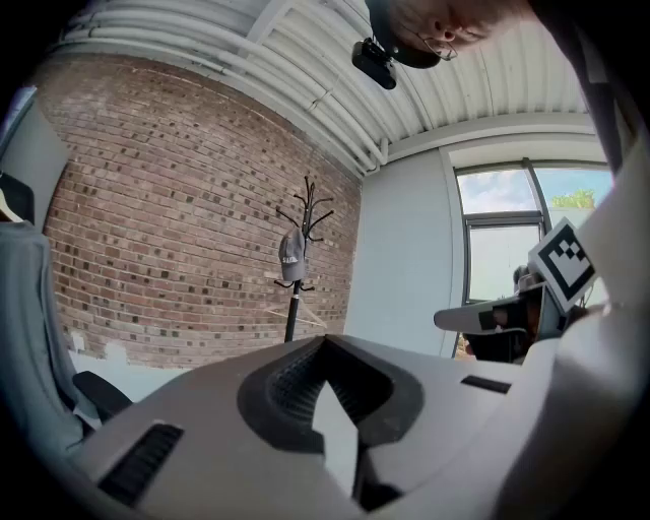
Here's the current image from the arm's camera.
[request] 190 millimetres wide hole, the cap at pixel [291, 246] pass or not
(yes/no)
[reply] Yes
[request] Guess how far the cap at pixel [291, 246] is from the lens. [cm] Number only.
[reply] 85.0
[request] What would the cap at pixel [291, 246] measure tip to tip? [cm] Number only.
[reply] 28.7
